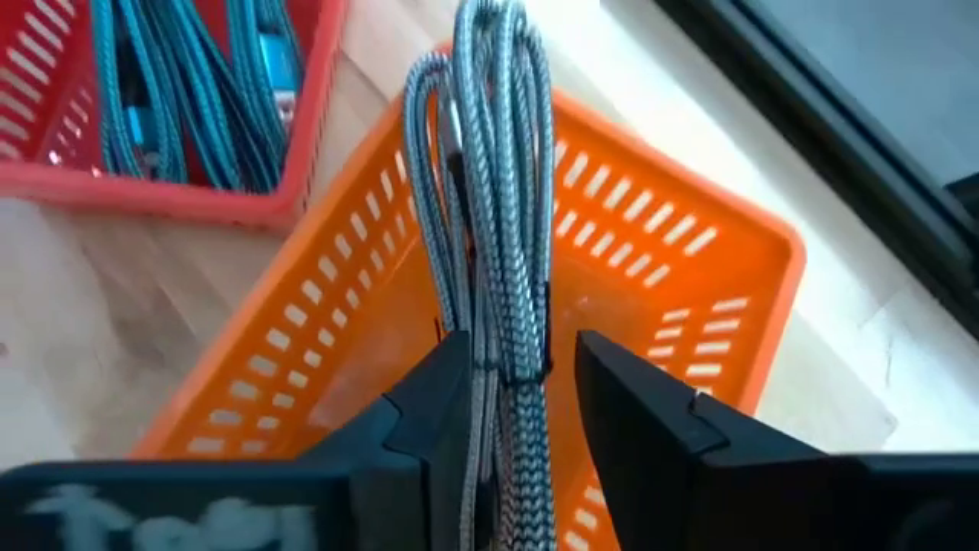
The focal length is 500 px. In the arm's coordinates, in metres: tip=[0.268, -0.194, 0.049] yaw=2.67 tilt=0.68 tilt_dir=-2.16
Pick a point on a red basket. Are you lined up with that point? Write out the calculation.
Red basket: pixel (49, 92)
Going straight down, the gripper lands at: (534, 357)
Gap right in the picture ≈ -0.151 m
Gap up in the picture ≈ 0.090 m
Picture right, in the arm's axes = (cos(yaw), sin(yaw)) = (cos(2.67), sin(2.67)) = (-0.891, 0.454)
Picture up, in the arm's axes = (-sin(yaw), cos(yaw)) = (-0.454, -0.891)
Move = gap right · picture right + gap up · picture up = -0.151 · (-0.891, 0.454) + 0.090 · (-0.454, -0.891) = (0.094, -0.149) m
New position = tip + move = (0.268, -0.194) + (0.094, -0.149) = (0.362, -0.343) m
Length of the move = √(0.094² + (-0.149)²) = 0.176 m
Lined up (within 0.02 m)? 0.176 ≥ 0.02, so no
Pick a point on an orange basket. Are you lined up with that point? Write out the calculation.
Orange basket: pixel (678, 262)
Going straight down, the gripper lands at: (534, 357)
Gap right in the picture ≈ 0.053 m
Gap up in the picture ≈ 0.035 m
Picture right, in the arm's axes = (cos(yaw), sin(yaw)) = (cos(2.67), sin(2.67)) = (-0.891, 0.454)
Picture up, in the arm's axes = (-sin(yaw), cos(yaw)) = (-0.454, -0.891)
Move = gap right · picture right + gap up · picture up = 0.053 · (-0.891, 0.454) + 0.035 · (-0.454, -0.891) = (-0.063, -0.007) m
New position = tip + move = (0.268, -0.194) + (-0.063, -0.007) = (0.205, -0.201) m
Length of the move = √((-0.063)² + (-0.007)²) = 0.063 m
Lined up (within 0.02 m)? 0.063 ≥ 0.02, so no
